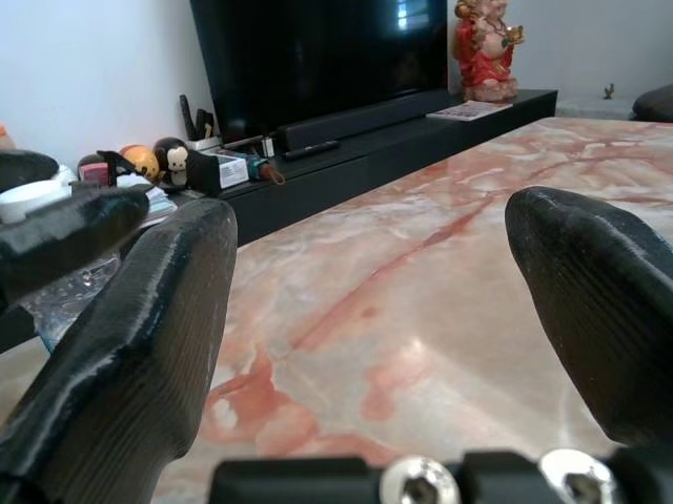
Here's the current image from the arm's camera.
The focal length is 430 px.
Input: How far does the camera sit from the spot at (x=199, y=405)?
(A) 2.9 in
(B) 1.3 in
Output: A
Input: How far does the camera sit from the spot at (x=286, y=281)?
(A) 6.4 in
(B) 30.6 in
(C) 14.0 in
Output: C
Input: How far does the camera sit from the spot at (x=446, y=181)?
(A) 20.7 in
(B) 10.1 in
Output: A
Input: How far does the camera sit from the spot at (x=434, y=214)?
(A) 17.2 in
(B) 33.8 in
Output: A
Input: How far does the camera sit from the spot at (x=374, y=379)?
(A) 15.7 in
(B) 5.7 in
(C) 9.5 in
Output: C
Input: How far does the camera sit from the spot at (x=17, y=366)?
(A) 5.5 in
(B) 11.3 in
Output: B
